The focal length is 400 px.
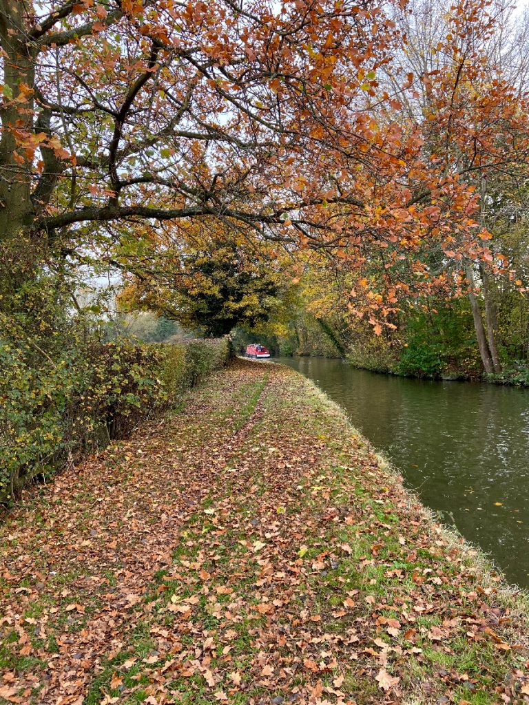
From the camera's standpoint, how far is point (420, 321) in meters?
23.0

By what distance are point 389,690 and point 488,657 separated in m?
0.76

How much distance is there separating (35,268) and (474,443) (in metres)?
9.72

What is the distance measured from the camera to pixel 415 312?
2281cm

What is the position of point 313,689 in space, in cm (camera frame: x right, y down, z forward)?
(33, 227, 271)

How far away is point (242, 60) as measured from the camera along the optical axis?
4289 millimetres

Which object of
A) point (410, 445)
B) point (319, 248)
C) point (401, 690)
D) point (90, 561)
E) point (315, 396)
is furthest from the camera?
point (315, 396)

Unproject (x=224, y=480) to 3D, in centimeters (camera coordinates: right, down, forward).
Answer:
(-64, 206, 649)

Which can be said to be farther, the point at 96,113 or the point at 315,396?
the point at 315,396

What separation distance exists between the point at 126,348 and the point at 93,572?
14.0 ft

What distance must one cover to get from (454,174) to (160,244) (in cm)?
648

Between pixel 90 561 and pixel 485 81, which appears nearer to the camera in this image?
pixel 90 561

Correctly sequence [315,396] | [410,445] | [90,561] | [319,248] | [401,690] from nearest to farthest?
[401,690] → [90,561] → [319,248] → [410,445] → [315,396]

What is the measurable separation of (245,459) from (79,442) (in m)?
3.21

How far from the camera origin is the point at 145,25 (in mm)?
3664

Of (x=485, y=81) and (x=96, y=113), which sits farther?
(x=485, y=81)

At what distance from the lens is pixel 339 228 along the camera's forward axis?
4.91m

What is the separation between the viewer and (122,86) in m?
4.98

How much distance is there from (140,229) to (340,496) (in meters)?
6.20

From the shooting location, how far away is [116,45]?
16.0 ft

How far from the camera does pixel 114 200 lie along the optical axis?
20.2ft

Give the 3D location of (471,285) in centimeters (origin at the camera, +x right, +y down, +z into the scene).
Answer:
(851, -276, 1655)

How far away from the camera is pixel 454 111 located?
5645 millimetres
